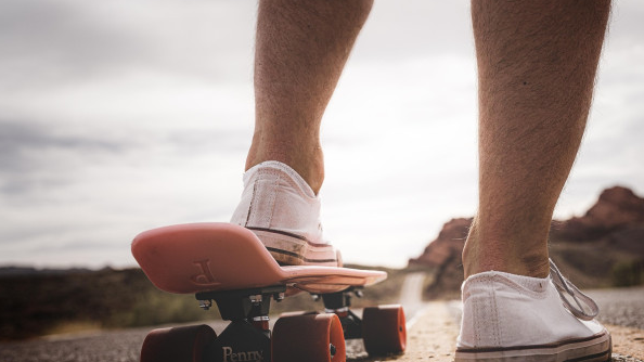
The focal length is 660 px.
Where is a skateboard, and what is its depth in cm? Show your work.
Pixel: (246, 312)
Opposite edges: (142, 269), (404, 336)
Apparent span = √((404 − 142)² + (336 − 269)²) = 270 px
Real span ≈ 24.0 cm
Depth = focal length × real span ÷ apparent span = 660 × 24.0 ÷ 270 = 58.7 cm
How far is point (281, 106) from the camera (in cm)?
64.9
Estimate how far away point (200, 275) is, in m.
0.562
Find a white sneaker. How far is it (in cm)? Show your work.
Pixel: (526, 330)
Opposite edges: (461, 332), (603, 326)
Apparent span = √((603 − 461)² + (332 − 326)²) = 142 px
Real span ≈ 11.4 cm
Depth = focal length × real span ÷ apparent span = 660 × 11.4 ÷ 142 = 53.0 cm
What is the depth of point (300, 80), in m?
0.655
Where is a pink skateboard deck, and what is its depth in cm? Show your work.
Pixel: (229, 262)
Opposite edges: (131, 249), (381, 280)
Apparent span = √((381 − 131)² + (280 − 249)²) = 252 px
Real span ≈ 21.1 cm
Depth = focal length × real span ÷ apparent span = 660 × 21.1 ÷ 252 = 55.3 cm
